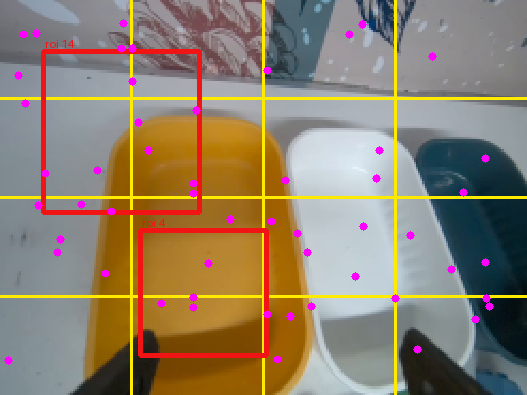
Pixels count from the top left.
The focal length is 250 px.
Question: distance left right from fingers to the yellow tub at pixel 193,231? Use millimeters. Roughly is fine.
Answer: 90 to the left

